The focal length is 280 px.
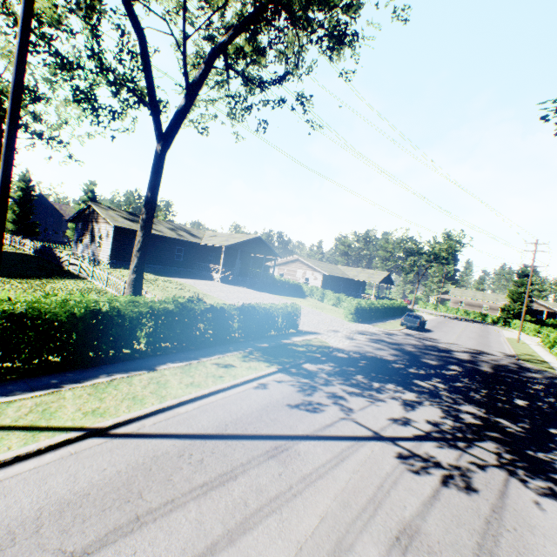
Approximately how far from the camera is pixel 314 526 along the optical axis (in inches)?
176

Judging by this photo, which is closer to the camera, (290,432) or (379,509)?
(379,509)

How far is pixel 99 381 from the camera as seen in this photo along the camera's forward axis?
779 cm

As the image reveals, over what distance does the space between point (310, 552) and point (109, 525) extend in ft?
9.57

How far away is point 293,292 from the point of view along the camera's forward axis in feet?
135

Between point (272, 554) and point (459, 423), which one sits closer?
point (272, 554)

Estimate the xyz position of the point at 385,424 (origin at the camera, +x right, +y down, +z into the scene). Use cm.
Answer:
(317, 429, 820)

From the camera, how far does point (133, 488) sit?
15.2 ft

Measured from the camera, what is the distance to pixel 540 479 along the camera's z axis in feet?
22.2

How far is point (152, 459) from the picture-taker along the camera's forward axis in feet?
17.6

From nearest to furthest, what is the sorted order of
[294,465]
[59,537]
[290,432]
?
[59,537] < [294,465] < [290,432]

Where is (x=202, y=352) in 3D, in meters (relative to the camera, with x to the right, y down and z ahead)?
(-3.17, 3.06, 11.59)

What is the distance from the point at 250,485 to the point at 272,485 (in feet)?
1.40

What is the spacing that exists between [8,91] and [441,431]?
47193mm

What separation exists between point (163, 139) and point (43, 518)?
12144 millimetres

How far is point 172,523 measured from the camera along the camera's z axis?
4152 mm

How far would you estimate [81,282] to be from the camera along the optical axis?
1852 centimetres

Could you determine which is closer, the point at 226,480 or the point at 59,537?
the point at 59,537

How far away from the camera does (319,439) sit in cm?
688

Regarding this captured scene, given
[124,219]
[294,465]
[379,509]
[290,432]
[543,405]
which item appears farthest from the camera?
[124,219]

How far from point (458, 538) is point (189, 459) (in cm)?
493

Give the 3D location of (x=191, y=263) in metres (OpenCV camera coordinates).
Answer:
(-10.98, -1.91, 34.97)

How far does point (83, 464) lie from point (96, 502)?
38.9 inches
